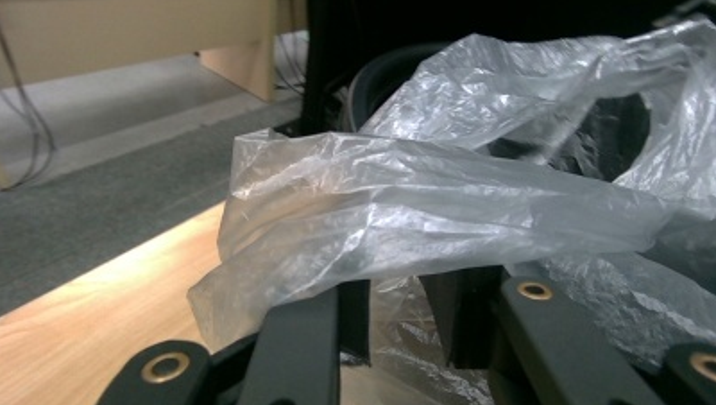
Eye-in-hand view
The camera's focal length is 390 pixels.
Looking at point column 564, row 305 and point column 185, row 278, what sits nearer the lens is point column 564, row 305.
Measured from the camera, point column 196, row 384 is 5.4 cm away.
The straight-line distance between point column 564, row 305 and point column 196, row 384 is 6.0 cm.
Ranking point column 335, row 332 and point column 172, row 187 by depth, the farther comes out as point column 172, row 187.
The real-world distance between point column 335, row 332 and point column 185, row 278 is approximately 38.3 cm.
